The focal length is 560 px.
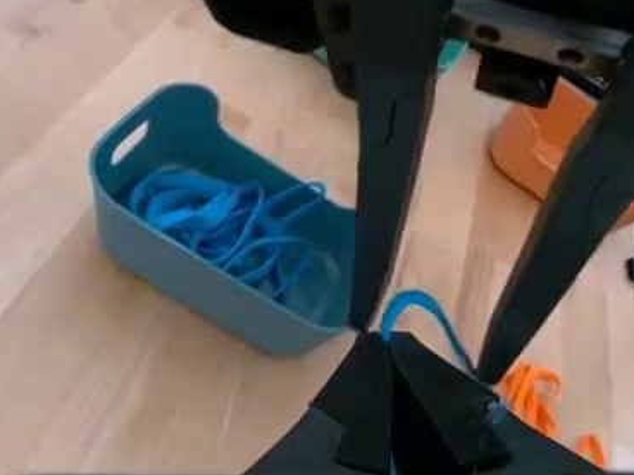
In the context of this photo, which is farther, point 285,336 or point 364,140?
point 285,336

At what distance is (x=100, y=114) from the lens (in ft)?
1.167

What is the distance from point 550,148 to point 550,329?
0.216 m

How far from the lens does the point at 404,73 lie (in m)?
0.121

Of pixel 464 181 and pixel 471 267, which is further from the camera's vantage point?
pixel 464 181

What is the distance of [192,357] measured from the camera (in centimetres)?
28.9

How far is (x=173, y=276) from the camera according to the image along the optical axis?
0.278 meters

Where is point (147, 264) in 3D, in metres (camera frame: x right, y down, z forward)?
(-0.084, 0.014, 0.281)

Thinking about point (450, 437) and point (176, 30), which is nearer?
point (450, 437)

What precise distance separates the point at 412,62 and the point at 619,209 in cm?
5.2

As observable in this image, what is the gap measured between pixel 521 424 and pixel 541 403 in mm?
333

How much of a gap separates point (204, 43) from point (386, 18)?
346 mm

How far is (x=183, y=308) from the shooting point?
30.2 centimetres

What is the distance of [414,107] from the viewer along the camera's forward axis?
4.76 inches

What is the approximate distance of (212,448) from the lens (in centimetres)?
26.7

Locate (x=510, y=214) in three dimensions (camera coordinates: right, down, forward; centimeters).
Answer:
(16.6, -2.0, 47.5)

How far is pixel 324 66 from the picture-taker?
0.482 m

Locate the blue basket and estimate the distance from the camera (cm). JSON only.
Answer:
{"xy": [207, 214], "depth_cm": 29.4}
